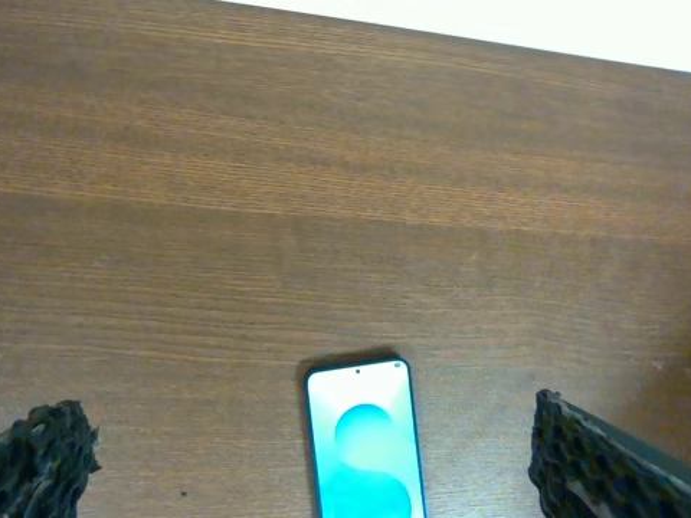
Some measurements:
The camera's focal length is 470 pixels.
Depth of the surface at 363,315 from the viewer (cm)? Number only. Answer: 34.0
What distance is the surface at 549,307 from the camera at (cm)? Number only. Answer: 37.7
Is it the surface at 649,199 or the surface at 55,125 that's farther from the camera? Answer: surface at 649,199
How far from the surface at 363,315 is the surface at 549,307 (cm)? Number only. Answer: 15.1
How far is the surface at 649,199 to the surface at 294,430 (cm)? Number only. Answer: 34.6
